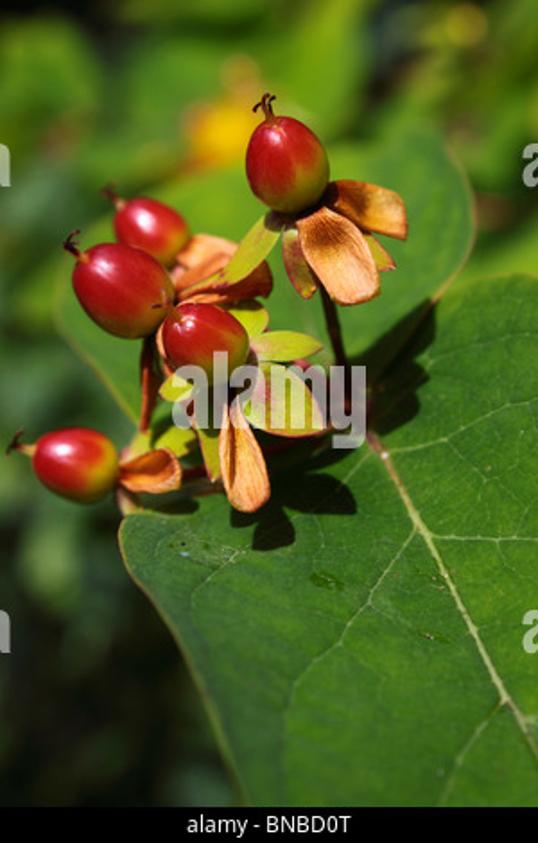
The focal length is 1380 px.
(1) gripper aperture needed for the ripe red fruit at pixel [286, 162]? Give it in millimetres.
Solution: 8 mm
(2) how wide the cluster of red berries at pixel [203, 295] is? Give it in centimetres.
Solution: 4 cm
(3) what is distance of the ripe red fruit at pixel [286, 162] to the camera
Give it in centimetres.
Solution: 13 cm
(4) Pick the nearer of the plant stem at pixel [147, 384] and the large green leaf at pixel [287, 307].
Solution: the plant stem
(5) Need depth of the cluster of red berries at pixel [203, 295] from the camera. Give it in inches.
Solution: 6 in
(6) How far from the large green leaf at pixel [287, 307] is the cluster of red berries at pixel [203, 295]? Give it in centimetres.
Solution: 4 cm
